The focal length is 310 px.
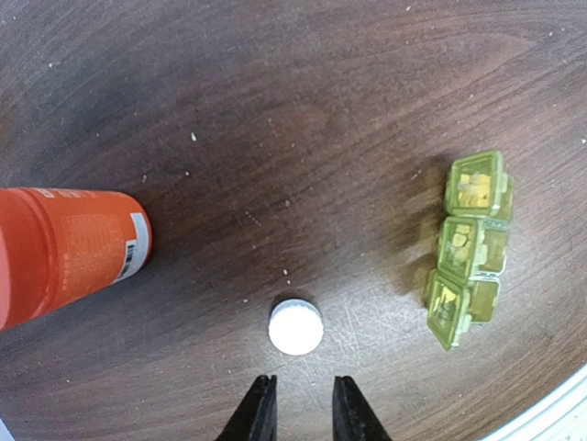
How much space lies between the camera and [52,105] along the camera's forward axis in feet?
0.543

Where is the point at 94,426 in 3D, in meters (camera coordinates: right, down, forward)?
(-0.174, 0.165, 0.182)

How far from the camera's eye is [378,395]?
0.578ft

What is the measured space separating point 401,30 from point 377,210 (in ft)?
0.384

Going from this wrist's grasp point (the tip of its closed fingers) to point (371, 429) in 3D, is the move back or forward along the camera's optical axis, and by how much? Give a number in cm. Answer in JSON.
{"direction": "back", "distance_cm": 2.6}

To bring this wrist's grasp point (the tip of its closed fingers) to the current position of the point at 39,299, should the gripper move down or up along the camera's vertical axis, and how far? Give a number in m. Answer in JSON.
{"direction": "up", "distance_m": 0.028}

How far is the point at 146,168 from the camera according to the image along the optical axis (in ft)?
0.552

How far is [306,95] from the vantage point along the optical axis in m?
0.165

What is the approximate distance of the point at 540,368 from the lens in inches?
6.88

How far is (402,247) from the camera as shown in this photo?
0.170 meters

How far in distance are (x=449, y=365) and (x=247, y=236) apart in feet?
0.505

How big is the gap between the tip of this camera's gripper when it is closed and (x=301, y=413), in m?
0.108

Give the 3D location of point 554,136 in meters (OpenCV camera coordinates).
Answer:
(0.181, -0.066, 0.164)

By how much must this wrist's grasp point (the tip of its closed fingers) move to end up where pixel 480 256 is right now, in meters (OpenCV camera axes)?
(0.069, -0.042, 0.014)

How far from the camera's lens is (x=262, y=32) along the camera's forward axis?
0.162m

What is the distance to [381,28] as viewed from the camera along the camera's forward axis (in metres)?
0.161

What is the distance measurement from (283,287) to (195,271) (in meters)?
0.052

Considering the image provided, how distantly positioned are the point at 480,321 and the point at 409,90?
142mm

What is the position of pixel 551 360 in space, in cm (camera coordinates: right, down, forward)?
(19.8, 10.4, 17.4)

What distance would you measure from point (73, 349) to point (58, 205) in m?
0.148

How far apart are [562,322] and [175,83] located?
322 millimetres

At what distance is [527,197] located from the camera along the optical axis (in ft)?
0.548
